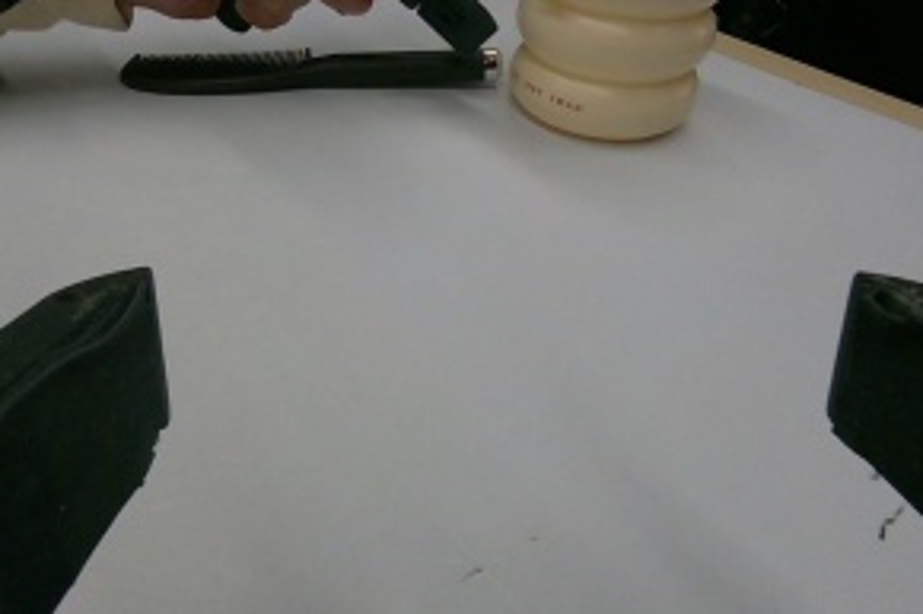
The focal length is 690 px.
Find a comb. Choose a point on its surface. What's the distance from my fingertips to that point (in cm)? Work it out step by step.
Where the fingertips would meet: pixel (493, 290), depth ~ 11.2 cm
Comb: pixel (291, 68), depth ~ 39.0 cm
Ahead = object depth - fingertip depth = 39.0 - 11.2 = 27.8 cm
Right of the fingertips ~ -9.2 cm
Down from the fingertips ~ -10.9 cm
Distance = sqrt(ahead**2 + right**2 + down**2) = sqrt(27.8**2 + (-9.2)**2 + (-10.9)**2) = 31.2 cm
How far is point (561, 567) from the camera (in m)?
0.175
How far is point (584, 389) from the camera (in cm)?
22.4
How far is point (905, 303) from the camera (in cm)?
7.7
